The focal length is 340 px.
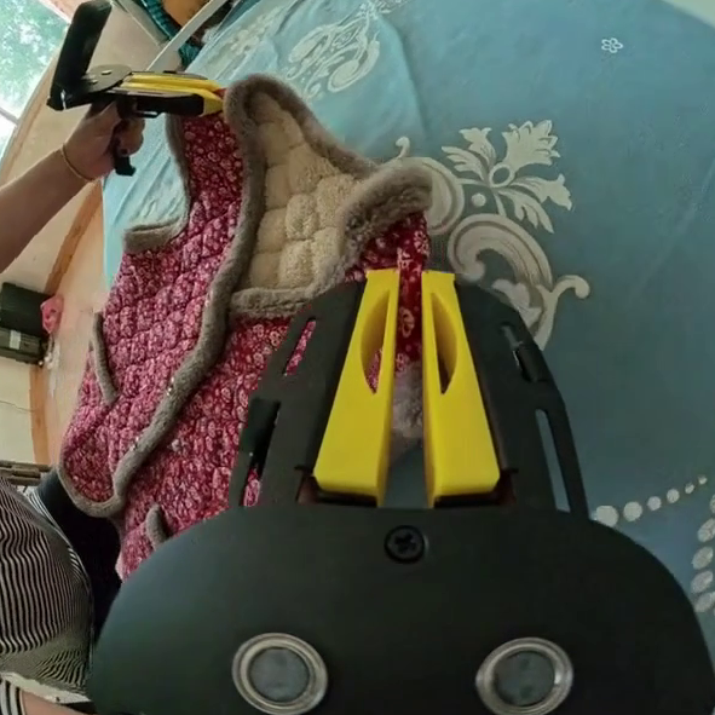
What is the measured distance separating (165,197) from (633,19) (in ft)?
3.020

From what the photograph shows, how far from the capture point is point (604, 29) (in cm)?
20.5

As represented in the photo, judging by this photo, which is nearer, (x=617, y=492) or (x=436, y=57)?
(x=617, y=492)

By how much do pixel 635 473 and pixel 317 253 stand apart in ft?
1.221

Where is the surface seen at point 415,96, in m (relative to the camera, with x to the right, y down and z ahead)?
(0.066, -0.330, 0.342)

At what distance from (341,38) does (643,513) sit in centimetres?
79.8

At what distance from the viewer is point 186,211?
486mm

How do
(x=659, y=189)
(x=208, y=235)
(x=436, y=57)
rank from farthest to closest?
(x=208, y=235), (x=436, y=57), (x=659, y=189)

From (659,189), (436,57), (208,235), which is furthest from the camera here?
(208,235)

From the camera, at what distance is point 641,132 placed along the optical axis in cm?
20.3

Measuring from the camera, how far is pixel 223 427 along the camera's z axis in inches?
15.66

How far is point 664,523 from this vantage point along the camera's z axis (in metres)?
0.195

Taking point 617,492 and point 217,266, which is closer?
point 617,492

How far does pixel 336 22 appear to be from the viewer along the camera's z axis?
0.450 m

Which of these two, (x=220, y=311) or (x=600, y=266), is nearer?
(x=600, y=266)

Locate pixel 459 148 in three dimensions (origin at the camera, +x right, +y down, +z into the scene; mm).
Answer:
(108, -226, 309)

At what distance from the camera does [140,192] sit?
724 millimetres

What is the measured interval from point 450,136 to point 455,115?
0.105 ft

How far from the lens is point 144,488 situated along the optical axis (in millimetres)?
470

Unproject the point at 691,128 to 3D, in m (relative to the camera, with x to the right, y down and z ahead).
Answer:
(0.332, -0.210, 0.173)

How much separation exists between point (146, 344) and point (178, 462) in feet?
0.699

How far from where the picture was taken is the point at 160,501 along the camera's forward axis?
0.447m

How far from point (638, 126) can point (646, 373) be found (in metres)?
0.248
